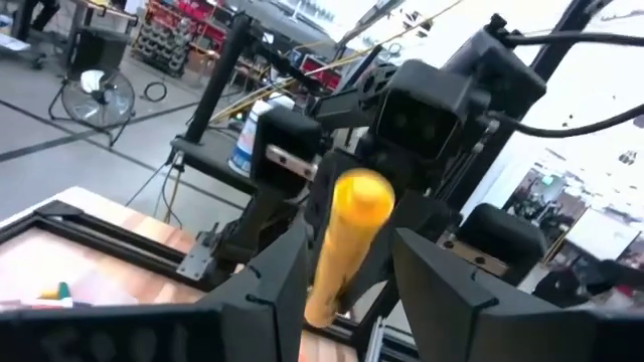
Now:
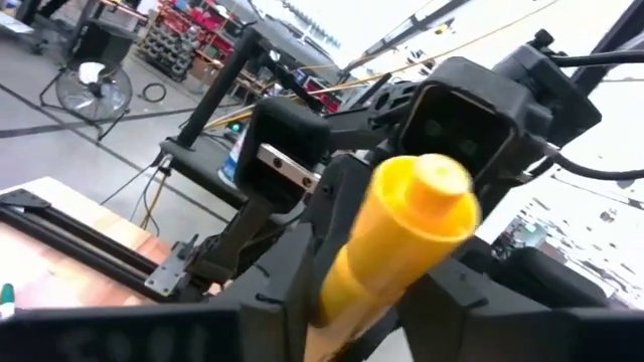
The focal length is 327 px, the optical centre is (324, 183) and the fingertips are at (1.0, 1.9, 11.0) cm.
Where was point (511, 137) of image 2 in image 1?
[457, 123]
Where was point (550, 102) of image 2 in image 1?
[500, 83]
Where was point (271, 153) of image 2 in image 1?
[276, 153]
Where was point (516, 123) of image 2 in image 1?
[457, 114]
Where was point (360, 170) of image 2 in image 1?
[346, 162]
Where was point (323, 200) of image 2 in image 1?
[321, 189]
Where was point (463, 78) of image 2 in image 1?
[413, 83]
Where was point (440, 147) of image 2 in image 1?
[407, 134]
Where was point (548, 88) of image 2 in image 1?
[498, 71]
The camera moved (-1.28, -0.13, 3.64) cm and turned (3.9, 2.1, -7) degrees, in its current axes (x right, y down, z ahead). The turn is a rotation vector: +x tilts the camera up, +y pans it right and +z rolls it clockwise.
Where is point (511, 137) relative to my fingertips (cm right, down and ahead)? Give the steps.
Same point in image 1: (457, 123)
Lens distortion: small
With the camera's turn undone = (457, 123) rotated by (-3.9, -2.1, 7) degrees = (447, 162)
Parallax in x = 447 - 511 = -64 px
Pixels from centre = 447 - 324 = 123 px
Depth = (focal length * move right - pixels from centre * move ahead) / parallax = (327 * (-1.28) - 123 * 3.64) / (-64) = (-418.56 - 447.72) / (-64) = -866.28 / (-64) = 13.5 cm
Right of the camera = (x - centre x) * depth / focal length = (511 - 324) * 13.5 / 327 = 7.7 cm
Down from the camera = (y - centre y) * depth / focal length = (137 - 183) * 13.5 / 327 = -1.9 cm
From the fingertips = (right, down, depth) - fingertips = (7.7, -1.9, 13.5) - (1.0, 1.9, 11.0) = (6.7, -3.8, 2.5) cm
Is that point where the fingertips would close? no
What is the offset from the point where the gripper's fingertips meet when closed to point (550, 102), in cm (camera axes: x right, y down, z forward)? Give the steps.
Same point in image 1: (500, 83)
Lens distortion: small
With the camera's turn undone = (500, 83) rotated by (-3.9, -2.1, 7) degrees = (491, 129)
Parallax in x = 491 - 550 = -59 px
Pixels from centre = 491 - 324 = 167 px
Depth = (focal length * move right - pixels from centre * move ahead) / parallax = (327 * (-1.28) - 167 * 3.64) / (-59) = (-418.56 - 607.88) / (-59) = -1026.44 / (-59) = 17.4 cm
Right of the camera: about 12.2 cm
Down from the camera: about -4.4 cm
From the fingertips = (right, down, depth) - fingertips = (12.2, -4.4, 17.4) - (1.0, 1.9, 11.0) = (11.2, -6.3, 6.4) cm
Is that point where the fingertips would close? no
